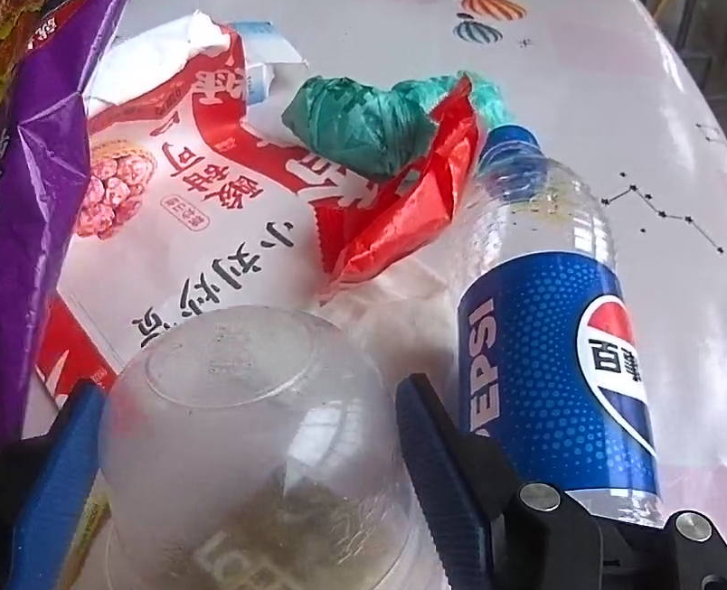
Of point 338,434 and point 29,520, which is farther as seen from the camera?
point 338,434

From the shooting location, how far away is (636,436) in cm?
13.0

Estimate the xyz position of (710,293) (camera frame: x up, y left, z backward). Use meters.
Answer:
(-0.003, -0.175, -0.239)

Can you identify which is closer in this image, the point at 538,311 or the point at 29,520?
the point at 29,520

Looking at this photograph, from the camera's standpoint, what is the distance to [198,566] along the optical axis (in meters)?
0.101

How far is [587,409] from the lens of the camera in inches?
5.23

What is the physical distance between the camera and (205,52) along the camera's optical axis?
21.1cm

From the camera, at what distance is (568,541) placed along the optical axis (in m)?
0.072

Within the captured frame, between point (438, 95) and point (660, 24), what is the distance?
145.2 centimetres

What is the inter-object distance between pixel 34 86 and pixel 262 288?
0.128 metres

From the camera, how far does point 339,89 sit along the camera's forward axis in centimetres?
24.6

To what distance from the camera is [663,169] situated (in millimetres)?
300

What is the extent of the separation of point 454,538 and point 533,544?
0.014m

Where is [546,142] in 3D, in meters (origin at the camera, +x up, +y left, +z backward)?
(0.088, -0.112, -0.311)

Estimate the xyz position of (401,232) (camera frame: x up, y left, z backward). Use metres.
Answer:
(0.021, -0.013, -0.189)

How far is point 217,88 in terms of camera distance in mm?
257

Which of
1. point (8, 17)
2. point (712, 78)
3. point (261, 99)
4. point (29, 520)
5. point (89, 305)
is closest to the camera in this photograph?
point (29, 520)

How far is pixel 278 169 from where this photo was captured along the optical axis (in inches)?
10.37

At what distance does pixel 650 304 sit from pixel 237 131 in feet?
0.773

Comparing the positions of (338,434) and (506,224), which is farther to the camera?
(506,224)

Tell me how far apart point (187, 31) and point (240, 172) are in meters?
0.085

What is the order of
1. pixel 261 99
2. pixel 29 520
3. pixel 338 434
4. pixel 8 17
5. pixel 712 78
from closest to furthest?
pixel 29 520
pixel 338 434
pixel 8 17
pixel 261 99
pixel 712 78

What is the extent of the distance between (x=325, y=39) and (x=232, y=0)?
0.419ft
